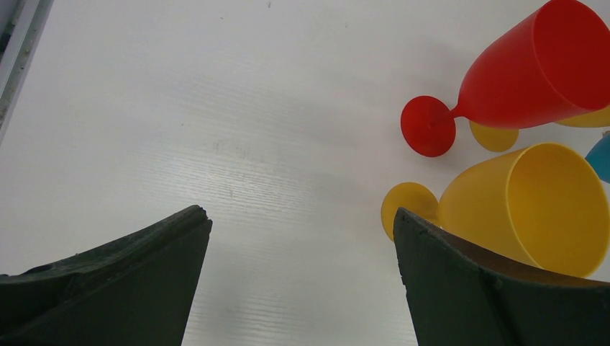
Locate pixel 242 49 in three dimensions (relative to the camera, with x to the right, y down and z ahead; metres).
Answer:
(-0.070, -0.135, 0.330)

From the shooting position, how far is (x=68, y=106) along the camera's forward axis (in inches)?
11.08

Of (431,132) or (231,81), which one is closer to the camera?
(231,81)

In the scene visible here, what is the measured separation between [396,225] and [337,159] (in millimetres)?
198

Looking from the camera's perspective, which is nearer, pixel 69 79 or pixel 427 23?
pixel 69 79

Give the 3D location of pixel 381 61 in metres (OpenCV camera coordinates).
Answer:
(0.086, -0.136, 0.369)

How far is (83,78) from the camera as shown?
0.945 feet

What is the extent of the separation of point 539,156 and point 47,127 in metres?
0.396

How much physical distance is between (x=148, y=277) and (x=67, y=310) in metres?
0.031

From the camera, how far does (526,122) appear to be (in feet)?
0.795

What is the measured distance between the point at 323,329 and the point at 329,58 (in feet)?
0.943

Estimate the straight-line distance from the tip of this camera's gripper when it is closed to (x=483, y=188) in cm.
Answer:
12.7

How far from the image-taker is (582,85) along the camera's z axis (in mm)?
238

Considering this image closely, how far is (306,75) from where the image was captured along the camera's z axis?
0.343 metres

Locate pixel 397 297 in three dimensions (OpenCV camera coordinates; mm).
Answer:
(94, 128, 331)

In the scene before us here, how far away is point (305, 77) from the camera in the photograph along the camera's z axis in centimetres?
34.2

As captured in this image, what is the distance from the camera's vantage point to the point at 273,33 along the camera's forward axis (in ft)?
1.119

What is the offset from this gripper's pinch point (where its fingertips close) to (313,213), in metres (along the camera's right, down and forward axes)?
(0.010, 0.022, 0.173)

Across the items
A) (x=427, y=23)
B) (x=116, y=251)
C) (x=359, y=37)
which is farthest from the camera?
(x=427, y=23)

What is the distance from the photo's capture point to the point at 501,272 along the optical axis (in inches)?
2.86

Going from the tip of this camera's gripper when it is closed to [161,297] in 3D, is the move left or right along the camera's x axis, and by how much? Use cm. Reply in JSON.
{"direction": "left", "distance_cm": 4.5}

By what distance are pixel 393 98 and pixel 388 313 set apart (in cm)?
23.9

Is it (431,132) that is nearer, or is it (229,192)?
(229,192)

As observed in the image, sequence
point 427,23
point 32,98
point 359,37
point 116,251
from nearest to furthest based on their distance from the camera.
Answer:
point 116,251, point 32,98, point 359,37, point 427,23

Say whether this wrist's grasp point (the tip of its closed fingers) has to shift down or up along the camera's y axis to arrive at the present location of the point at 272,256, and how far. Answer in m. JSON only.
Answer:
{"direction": "down", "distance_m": 0.062}

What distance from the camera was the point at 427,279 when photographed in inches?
4.12
